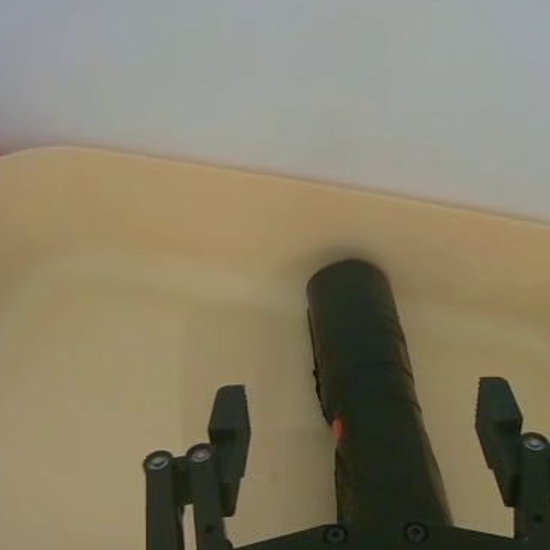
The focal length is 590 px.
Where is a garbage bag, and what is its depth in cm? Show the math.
Location: (371, 382)
Opposite edges: (320, 405), (415, 389)
Size in pixels = √((415 − 320)² + (405 − 389)²) = 96 px
Real size ≈ 4.4 cm
Distance = focal length × real size / size in pixels = 590 × 4.4 / 96 = 27.0 cm
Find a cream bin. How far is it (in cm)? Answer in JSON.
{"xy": [55, 306], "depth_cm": 32.5}
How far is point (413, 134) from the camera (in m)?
0.278
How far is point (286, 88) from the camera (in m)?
0.272
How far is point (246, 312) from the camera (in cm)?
33.5
